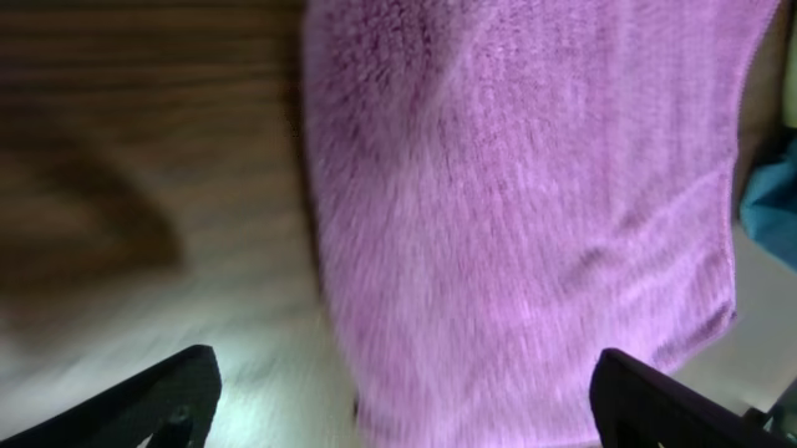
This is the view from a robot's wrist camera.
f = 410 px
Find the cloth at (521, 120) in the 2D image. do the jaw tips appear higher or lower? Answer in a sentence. In the 2D image, the jaw tips appear lower than the cloth at (521, 120).
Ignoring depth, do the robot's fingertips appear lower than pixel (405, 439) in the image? No.
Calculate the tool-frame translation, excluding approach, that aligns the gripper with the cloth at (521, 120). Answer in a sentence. The alignment correction needed for the cloth at (521, 120) in the tool frame is 0.050 metres to the right and 0.038 metres up.
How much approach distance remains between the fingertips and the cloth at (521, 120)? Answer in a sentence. Along the tool axis, the cloth at (521, 120) sits beyond the tool tip by 0.097 metres.
